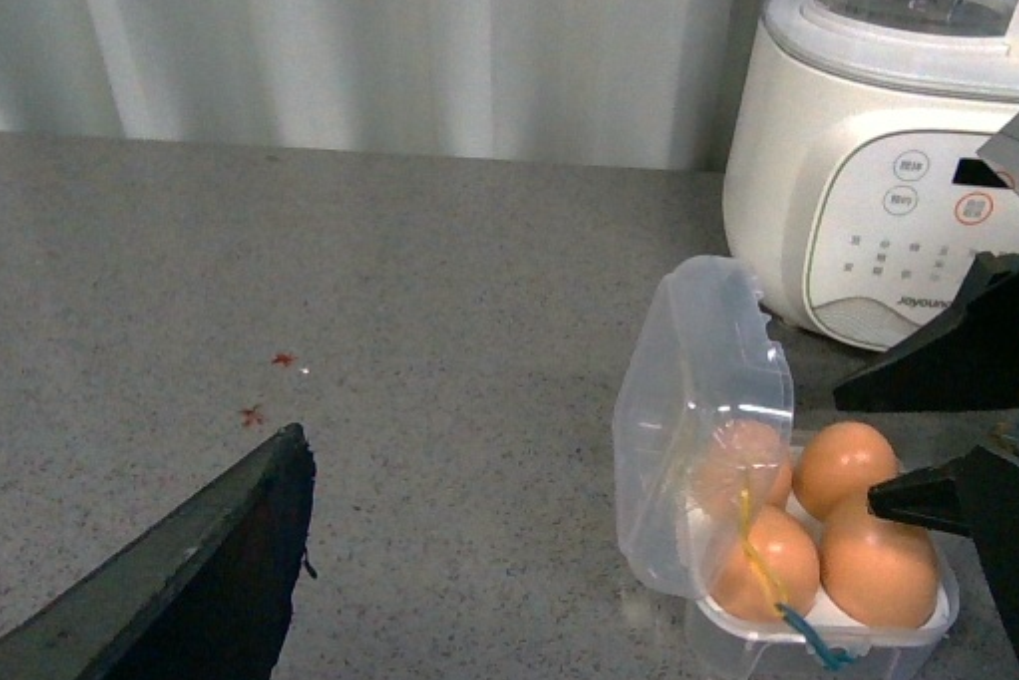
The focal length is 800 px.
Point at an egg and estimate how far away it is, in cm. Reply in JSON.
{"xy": [848, 459], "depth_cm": 32.3}
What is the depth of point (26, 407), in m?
0.401
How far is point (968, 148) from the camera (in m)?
0.381
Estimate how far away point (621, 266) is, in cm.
56.0
